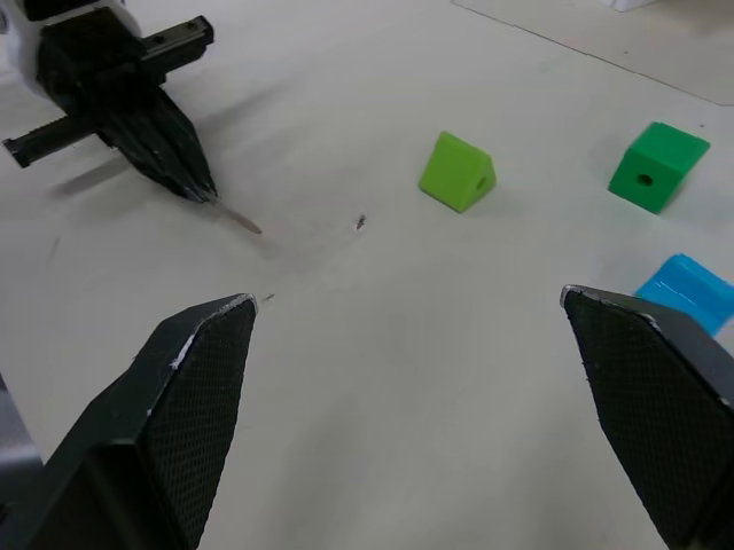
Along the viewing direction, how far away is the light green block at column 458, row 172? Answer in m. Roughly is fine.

0.22 meters.

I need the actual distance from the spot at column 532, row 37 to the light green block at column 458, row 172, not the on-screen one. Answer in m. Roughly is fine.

0.19 meters.

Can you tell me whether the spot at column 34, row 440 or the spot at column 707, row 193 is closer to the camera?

The spot at column 34, row 440.

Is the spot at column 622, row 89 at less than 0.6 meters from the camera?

Yes.

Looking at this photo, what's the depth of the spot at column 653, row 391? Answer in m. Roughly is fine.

0.07 meters.

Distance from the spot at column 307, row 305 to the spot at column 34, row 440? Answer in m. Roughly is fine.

0.12 meters.

